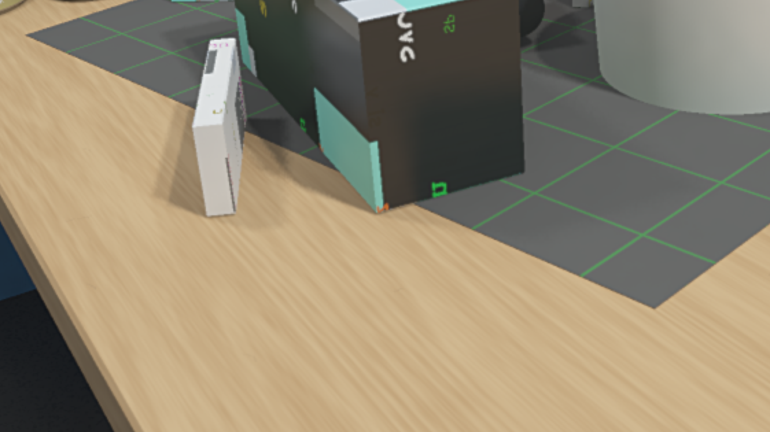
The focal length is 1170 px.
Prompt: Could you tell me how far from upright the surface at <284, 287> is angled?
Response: 90°

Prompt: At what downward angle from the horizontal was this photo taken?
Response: 29°

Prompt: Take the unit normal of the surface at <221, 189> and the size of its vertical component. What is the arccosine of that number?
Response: 90°

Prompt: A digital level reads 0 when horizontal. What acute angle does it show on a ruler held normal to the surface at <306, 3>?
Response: 0°

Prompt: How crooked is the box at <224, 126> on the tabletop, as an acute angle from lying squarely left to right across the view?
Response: 86°

